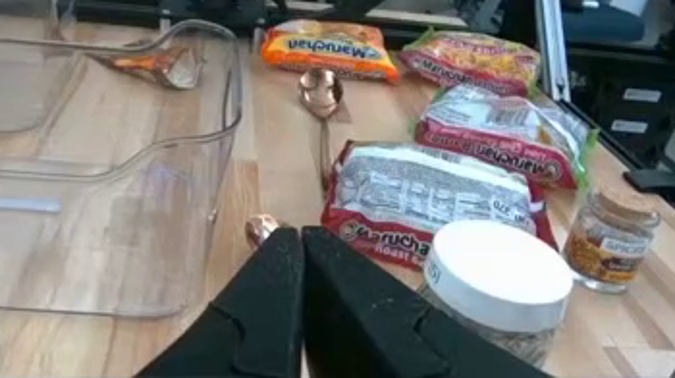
For someone behind the camera facing the same way, is the small round jar at (618, 220) on their left-hand side?
=> No
Spin the picture half a turn in its own plane. Which side of the white-lidded jar at (498, 276) is the small round jar at (618, 220) on then, left or right?
=> Left
If you stood in front of the camera facing into its lens, which hand would be on the side of the white-lidded jar at (498, 276): right or left?
=> Left
To make 'the white-lidded jar at (498, 276) is ___ the camera than the small round jar at (618, 220)' false, which would you put in the blank, farther from or closer to?
=> Farther from
